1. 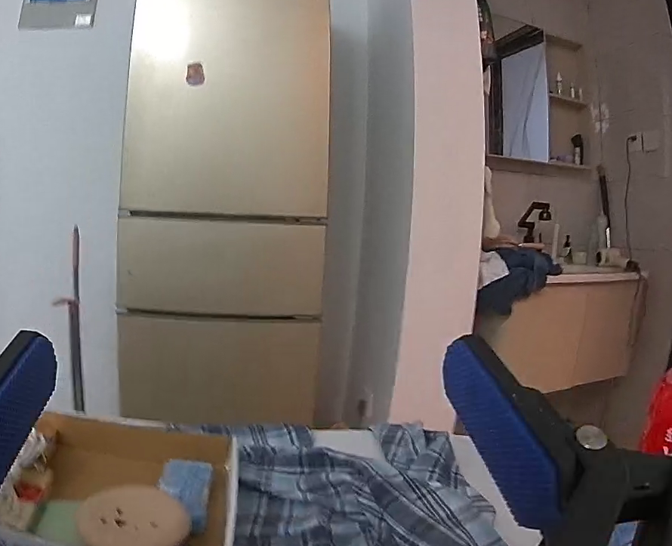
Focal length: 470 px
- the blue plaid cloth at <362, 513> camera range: 36 cm
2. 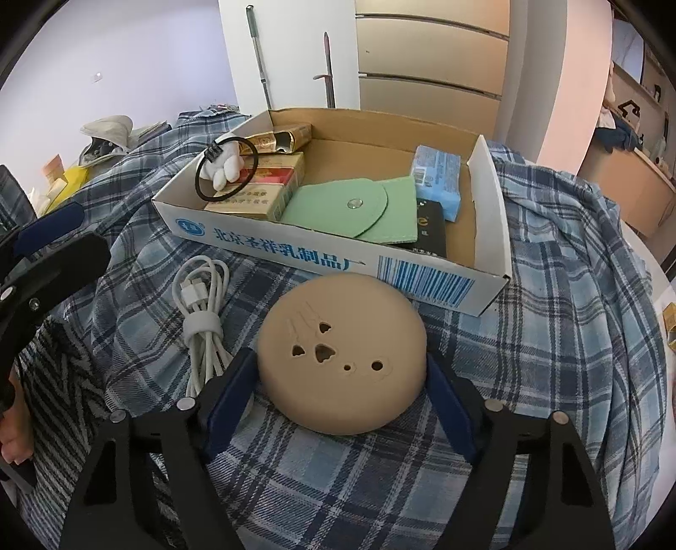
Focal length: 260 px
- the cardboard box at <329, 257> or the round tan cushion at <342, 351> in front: the round tan cushion
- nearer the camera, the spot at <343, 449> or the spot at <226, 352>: the spot at <343, 449>
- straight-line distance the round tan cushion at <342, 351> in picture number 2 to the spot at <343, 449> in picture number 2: 5 cm
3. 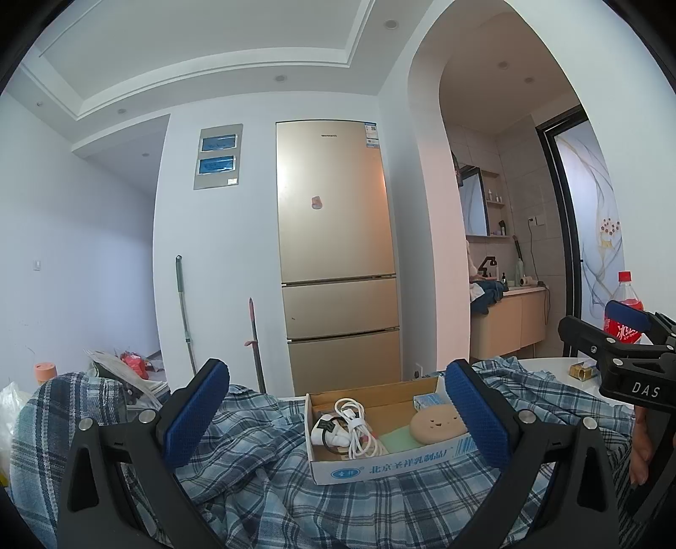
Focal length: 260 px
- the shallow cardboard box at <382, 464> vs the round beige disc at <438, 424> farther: the round beige disc
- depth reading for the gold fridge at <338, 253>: 115 cm
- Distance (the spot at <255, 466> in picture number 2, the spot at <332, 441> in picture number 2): 4 cm
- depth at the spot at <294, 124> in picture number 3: 111 cm
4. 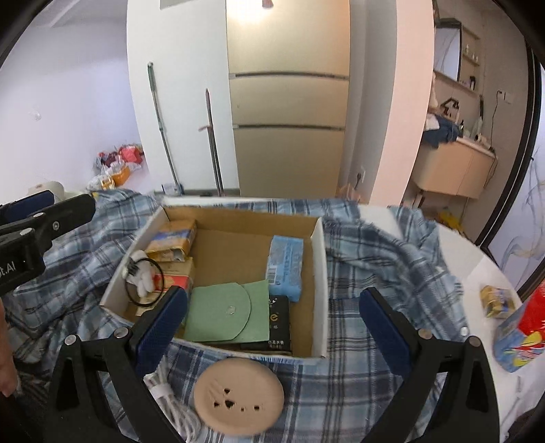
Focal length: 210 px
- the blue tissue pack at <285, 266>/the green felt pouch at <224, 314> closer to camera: the green felt pouch
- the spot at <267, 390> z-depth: 14 cm
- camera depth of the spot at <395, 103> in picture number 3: 146 cm
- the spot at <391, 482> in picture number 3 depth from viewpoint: 22 cm
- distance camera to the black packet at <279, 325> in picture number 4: 19 cm
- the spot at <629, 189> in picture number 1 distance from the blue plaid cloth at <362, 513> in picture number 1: 199 cm
